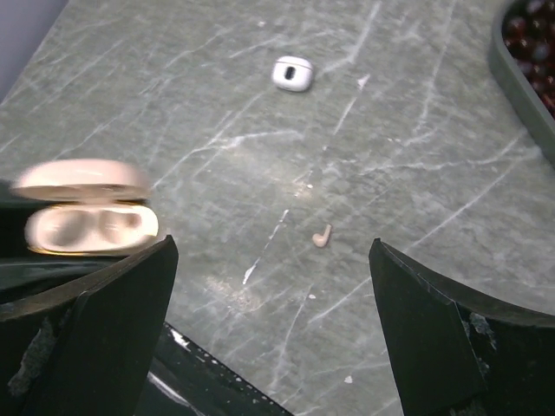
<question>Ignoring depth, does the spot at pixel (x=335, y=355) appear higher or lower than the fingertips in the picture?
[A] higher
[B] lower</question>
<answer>B</answer>
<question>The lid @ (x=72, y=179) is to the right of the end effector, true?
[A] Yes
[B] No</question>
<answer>B</answer>
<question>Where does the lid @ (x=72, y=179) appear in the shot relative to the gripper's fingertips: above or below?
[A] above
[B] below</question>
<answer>A</answer>
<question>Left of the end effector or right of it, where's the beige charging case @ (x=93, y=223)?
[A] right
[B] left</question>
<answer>B</answer>
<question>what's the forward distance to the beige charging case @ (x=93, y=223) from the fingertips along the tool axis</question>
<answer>1.0 cm.</answer>
